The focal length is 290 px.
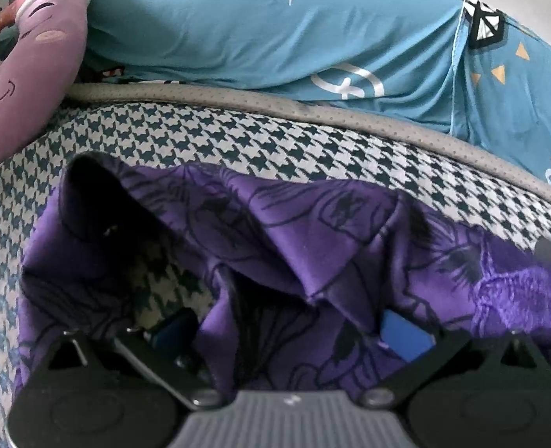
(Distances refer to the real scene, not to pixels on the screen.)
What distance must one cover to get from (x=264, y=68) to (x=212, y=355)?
286 mm

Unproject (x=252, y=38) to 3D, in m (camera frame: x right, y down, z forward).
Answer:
(-0.028, -0.205, 0.274)

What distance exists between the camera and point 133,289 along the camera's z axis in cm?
16.4

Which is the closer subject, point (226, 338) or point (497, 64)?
point (226, 338)

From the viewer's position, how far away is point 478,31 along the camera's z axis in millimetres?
193

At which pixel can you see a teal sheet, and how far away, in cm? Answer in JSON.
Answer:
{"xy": [286, 39], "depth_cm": 26.5}

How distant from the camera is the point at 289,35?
262mm

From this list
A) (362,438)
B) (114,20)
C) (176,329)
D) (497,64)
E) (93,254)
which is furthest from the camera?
(114,20)

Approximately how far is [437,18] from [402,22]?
40 millimetres

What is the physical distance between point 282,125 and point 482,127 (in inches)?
8.38

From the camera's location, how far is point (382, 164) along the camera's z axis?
9.22 inches

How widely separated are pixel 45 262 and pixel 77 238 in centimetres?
2.4

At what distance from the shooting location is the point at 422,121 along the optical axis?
26.5cm

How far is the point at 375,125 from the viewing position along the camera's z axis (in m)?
0.27

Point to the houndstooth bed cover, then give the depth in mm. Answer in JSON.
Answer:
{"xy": [215, 137], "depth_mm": 253}

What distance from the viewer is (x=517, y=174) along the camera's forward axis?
23.5 centimetres

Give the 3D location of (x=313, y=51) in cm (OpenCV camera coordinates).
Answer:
(3.7, -18.0, 26.3)

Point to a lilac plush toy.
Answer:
(39, 67)

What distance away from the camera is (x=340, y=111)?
275mm

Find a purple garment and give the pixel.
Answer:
[325, 224]
